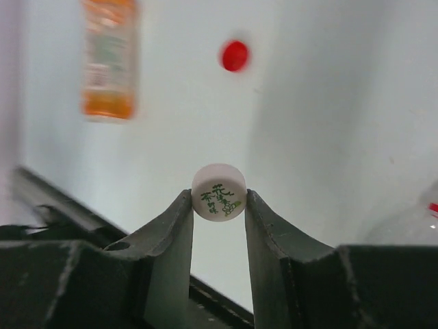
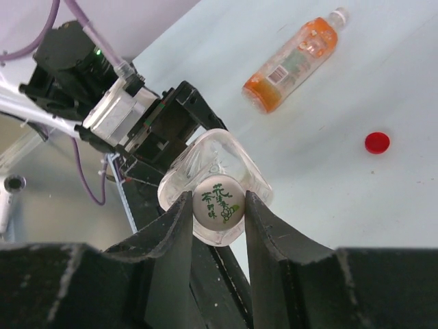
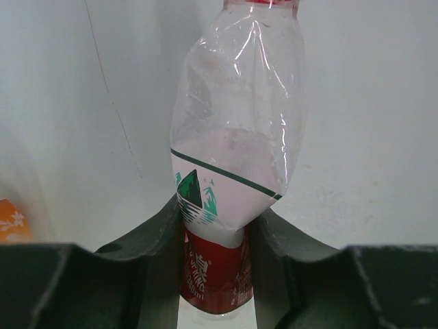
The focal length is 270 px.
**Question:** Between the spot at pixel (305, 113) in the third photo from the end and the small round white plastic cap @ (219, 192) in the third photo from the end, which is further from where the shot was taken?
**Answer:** The spot at pixel (305, 113) in the third photo from the end.

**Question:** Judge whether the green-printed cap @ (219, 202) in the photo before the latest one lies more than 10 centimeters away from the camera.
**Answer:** Yes.

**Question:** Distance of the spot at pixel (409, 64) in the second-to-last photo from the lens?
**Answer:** Roughly 41.6 centimeters.

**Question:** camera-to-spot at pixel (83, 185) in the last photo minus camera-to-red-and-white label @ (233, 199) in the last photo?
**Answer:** Roughly 11.2 centimeters.

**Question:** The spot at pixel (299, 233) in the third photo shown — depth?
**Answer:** Roughly 9.0 centimeters.

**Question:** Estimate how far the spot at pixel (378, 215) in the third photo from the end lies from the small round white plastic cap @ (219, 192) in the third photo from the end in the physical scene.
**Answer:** Roughly 17.1 centimeters.

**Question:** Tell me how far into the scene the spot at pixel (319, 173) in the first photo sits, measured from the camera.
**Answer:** Roughly 25.7 centimeters.

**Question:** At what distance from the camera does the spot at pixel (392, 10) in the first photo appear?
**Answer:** Roughly 21.5 centimeters.

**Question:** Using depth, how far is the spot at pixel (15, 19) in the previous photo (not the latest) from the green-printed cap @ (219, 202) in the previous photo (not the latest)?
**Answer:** Roughly 70.2 centimeters.

